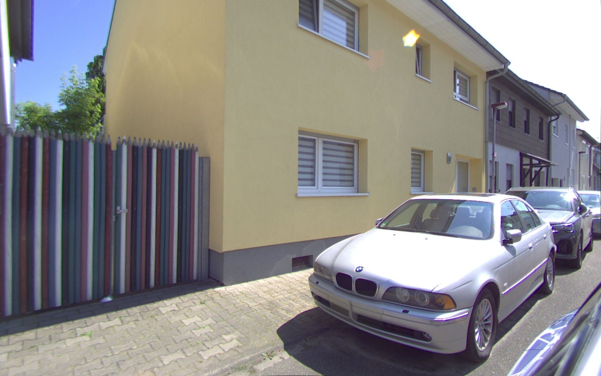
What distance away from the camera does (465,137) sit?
10.0 meters

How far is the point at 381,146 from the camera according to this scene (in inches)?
277

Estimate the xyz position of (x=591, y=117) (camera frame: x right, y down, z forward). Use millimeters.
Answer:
(22912, -4988, 24131)

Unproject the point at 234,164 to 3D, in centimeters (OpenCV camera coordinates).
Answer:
(-91, -28, 461)

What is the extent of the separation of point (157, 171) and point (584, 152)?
113 feet

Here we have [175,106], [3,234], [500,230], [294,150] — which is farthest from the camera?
[175,106]

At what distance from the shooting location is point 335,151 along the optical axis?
21.6 feet

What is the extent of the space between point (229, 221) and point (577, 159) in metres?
30.4

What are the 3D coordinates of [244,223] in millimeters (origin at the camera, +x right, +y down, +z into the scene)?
(-790, 565, 4708)

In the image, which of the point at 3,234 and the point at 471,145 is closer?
the point at 3,234

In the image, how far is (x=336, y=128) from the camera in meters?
6.07

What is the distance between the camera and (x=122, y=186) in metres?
4.04

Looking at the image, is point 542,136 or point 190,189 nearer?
point 190,189

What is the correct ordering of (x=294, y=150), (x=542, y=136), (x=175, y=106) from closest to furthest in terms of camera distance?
(x=294, y=150), (x=175, y=106), (x=542, y=136)

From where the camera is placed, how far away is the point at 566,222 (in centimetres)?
591

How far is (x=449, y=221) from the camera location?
4802 mm

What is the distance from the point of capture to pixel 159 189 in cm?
433

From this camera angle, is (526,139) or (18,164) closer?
(18,164)

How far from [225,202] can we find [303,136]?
7.05 feet

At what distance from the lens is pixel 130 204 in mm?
4097

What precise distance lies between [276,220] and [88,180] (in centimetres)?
265

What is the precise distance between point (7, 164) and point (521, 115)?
17.7 meters

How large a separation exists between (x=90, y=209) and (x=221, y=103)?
7.14ft
